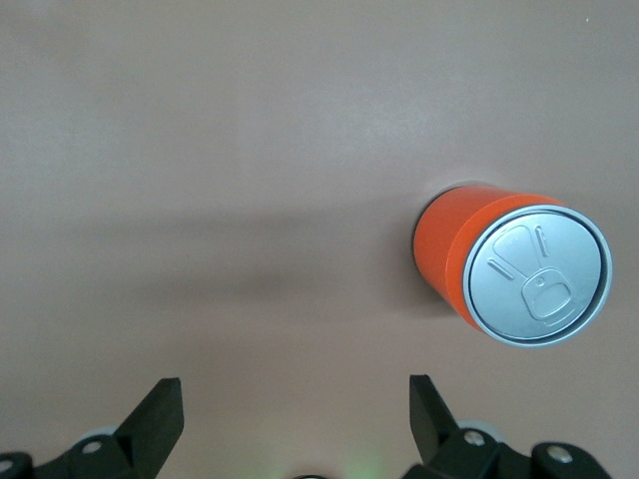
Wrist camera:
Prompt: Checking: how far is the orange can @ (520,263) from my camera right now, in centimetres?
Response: 42.2 centimetres

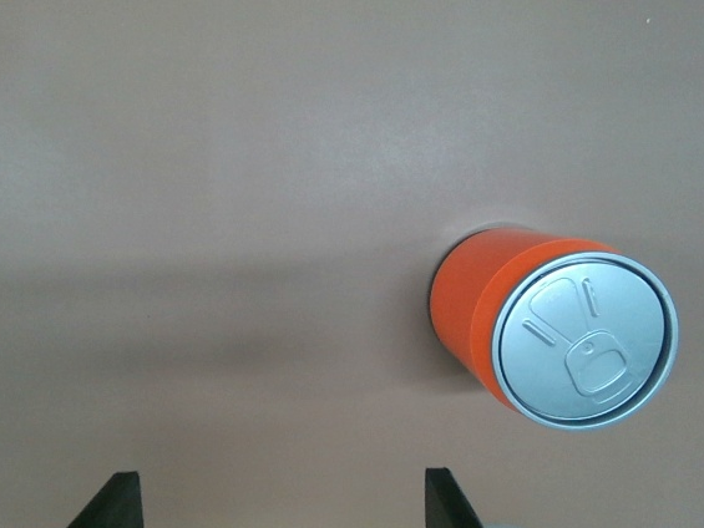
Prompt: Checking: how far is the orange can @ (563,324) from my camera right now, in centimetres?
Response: 42.1 centimetres

